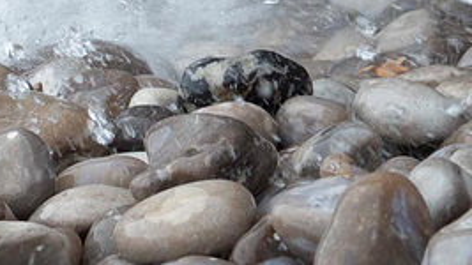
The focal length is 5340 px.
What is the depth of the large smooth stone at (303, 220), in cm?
218.3
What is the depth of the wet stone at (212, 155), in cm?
224.3
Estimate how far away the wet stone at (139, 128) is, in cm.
234.1
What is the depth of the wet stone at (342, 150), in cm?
226.6
